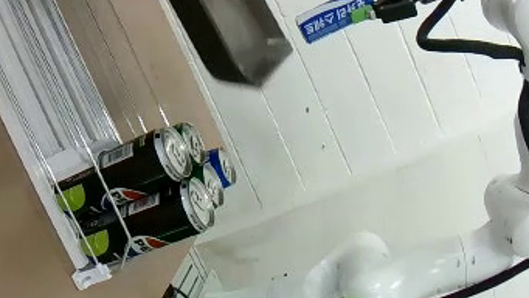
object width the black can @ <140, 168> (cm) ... 5.4
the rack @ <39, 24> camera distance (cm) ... 66.9
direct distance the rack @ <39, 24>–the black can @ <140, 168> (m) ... 0.265
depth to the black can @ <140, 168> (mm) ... 526
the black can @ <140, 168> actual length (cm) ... 14.1
